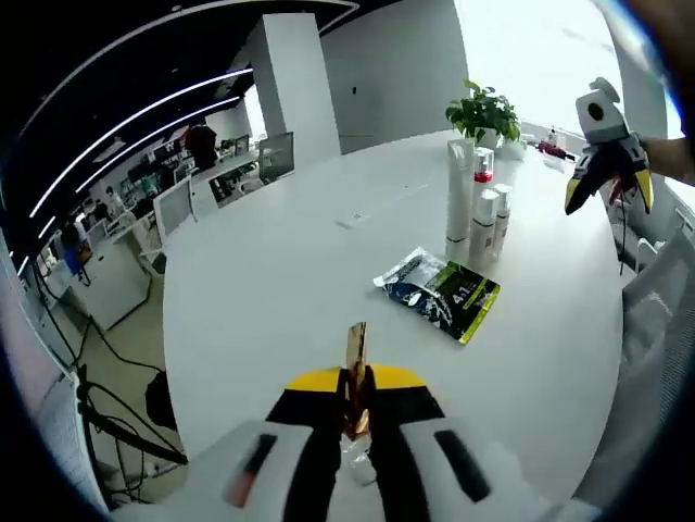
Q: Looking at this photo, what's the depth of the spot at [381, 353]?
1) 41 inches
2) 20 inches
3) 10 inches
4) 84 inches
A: 3
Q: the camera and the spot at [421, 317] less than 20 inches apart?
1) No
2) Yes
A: 2
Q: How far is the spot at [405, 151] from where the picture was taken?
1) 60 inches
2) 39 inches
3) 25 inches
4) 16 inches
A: 2
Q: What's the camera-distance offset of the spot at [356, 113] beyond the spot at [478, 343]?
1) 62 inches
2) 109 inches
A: 2
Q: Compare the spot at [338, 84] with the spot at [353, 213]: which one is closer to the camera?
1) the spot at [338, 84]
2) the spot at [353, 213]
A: 2
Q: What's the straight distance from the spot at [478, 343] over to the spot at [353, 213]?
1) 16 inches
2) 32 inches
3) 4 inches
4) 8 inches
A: 1
